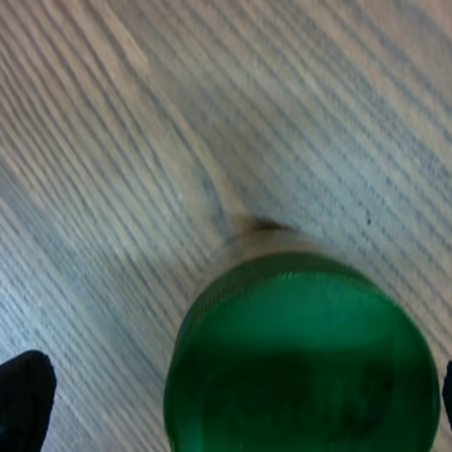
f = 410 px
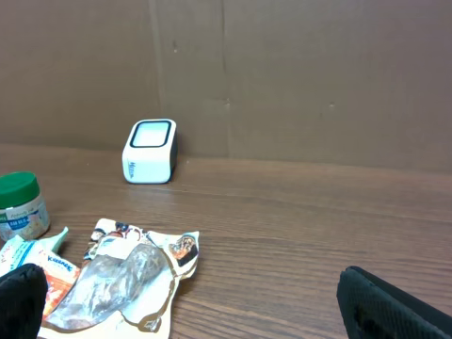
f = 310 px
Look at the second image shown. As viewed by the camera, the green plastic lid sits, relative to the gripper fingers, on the left.
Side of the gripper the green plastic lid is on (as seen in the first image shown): right
